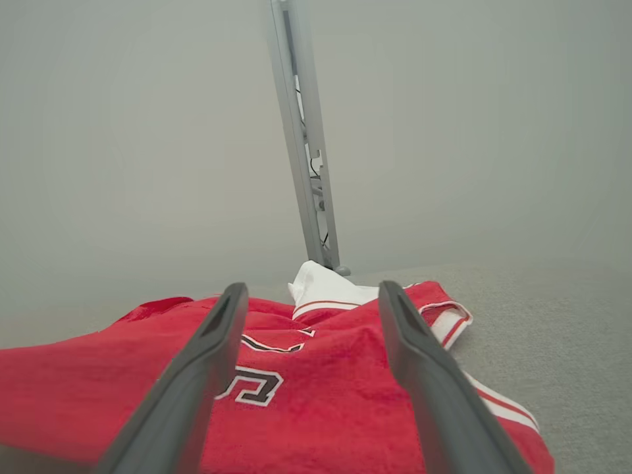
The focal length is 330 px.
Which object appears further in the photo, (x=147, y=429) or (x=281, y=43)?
(x=281, y=43)

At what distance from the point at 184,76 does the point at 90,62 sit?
0.170 meters

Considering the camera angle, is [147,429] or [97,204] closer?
[147,429]

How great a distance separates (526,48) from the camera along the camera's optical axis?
0.558 metres

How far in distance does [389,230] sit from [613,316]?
42.7 cm

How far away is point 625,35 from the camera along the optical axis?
538 millimetres

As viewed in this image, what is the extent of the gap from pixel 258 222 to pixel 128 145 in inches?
11.40

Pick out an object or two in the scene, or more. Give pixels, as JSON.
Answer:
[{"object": "garment", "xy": [315, 395]}]

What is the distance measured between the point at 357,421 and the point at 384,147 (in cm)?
54.0

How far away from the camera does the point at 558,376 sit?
226 mm

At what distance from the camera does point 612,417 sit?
0.191 m

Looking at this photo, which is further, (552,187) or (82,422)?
(552,187)

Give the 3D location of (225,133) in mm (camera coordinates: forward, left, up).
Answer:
(627, 172, 196)

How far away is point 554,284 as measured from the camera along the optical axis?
1.119 ft

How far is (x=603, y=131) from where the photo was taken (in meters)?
0.593

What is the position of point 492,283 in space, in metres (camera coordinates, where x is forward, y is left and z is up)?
(0.361, -0.196, -0.052)

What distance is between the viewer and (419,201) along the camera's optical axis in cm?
65.8

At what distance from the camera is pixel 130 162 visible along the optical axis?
0.643 metres
